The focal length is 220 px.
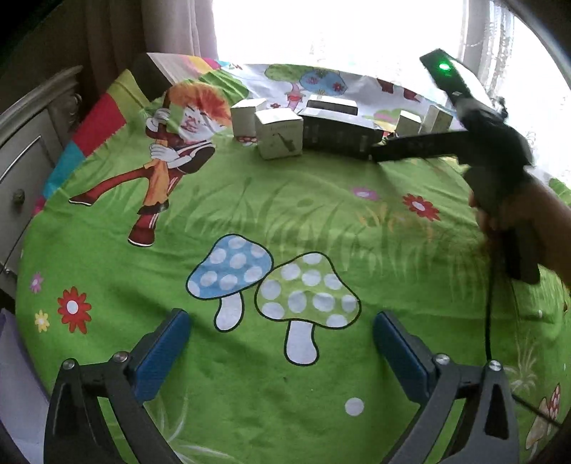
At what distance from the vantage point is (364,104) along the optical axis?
36.2cm

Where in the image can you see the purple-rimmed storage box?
(14, 375)

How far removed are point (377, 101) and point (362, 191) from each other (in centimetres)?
33.5

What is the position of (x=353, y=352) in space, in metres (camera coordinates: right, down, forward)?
(0.038, 0.057, 0.103)

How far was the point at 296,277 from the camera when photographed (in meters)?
0.132

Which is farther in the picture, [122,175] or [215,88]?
[215,88]

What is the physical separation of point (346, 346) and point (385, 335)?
0.074 ft

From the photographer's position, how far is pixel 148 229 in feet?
0.508

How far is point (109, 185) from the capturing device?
6.40 inches

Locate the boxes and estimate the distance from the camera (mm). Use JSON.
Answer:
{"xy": [278, 136], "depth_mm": 198}

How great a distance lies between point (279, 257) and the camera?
0.141 m

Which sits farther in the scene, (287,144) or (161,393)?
(287,144)

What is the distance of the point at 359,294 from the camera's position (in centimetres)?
12.5

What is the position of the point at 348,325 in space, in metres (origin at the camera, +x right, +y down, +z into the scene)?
(0.037, 0.044, 0.113)

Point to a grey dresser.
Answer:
(25, 150)

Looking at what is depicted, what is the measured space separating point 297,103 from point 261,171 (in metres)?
0.245

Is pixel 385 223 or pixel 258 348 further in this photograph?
pixel 385 223

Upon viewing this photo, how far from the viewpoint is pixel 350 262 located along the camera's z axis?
139mm

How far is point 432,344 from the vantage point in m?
0.101

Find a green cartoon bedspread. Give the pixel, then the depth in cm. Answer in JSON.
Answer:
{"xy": [285, 213], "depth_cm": 16.5}

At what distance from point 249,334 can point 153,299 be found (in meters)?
0.065
